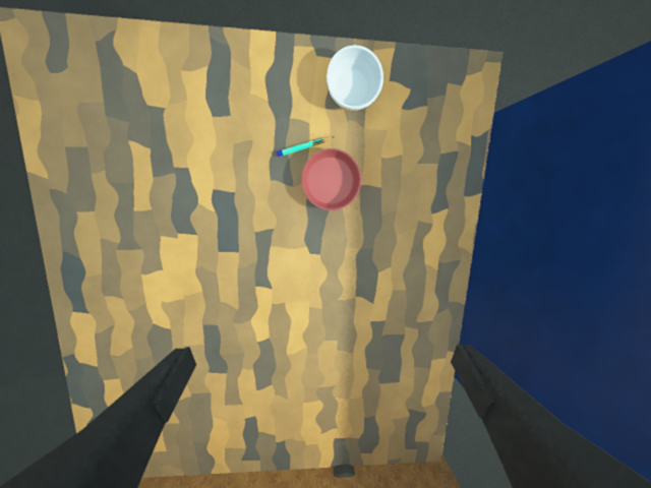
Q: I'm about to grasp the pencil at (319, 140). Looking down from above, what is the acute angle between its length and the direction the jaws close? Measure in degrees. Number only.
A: 16
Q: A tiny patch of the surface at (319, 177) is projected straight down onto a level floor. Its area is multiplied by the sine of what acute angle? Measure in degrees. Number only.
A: 90
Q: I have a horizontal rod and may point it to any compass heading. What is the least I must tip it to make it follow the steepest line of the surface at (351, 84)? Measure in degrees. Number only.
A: 0
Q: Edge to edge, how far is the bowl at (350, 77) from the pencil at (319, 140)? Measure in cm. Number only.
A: 4.1
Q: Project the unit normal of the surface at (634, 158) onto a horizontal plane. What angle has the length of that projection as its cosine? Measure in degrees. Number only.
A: 0
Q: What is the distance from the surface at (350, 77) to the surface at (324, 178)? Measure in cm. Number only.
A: 15.3
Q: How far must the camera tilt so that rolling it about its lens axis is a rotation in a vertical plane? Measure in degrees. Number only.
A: 78
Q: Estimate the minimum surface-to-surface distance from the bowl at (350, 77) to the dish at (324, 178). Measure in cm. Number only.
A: 5.7
